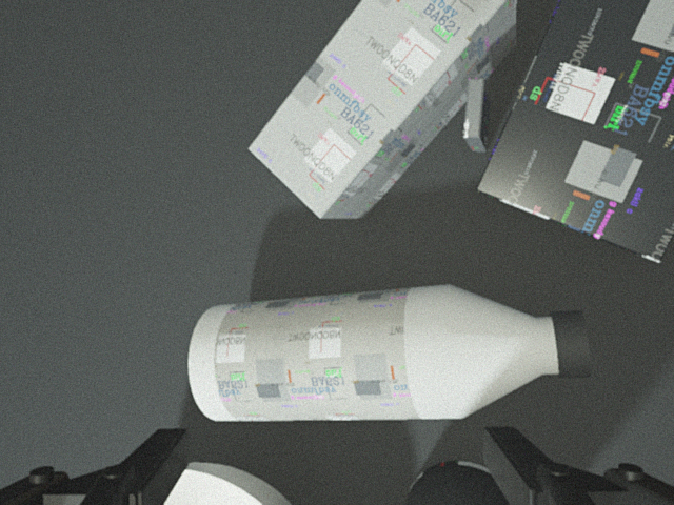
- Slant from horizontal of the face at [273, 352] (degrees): 19 degrees
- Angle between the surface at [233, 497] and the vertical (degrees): 90 degrees
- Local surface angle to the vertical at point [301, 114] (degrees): 90 degrees
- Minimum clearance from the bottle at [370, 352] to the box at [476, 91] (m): 0.068 m
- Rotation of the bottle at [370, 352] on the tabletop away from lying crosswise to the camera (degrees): 8 degrees
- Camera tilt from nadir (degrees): 19 degrees
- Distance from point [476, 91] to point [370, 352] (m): 0.123 m
